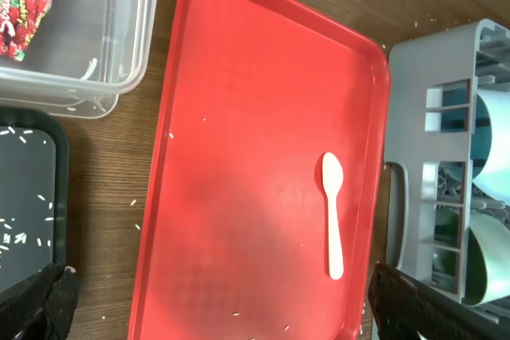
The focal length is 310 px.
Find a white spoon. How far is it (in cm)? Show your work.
Location: (332, 175)
Endpoints: (332, 154), (332, 279)
Span in the image = 279 - 154 = 125 px
Physical span ≈ 15.6 cm
Distance = focal length · physical span / span in the image = 310 · 15.6 / 125 = 38.7 cm
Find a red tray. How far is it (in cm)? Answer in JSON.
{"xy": [276, 94], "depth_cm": 33.8}
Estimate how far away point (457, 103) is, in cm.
35.8
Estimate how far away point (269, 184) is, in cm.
33.8
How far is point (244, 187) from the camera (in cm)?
32.3
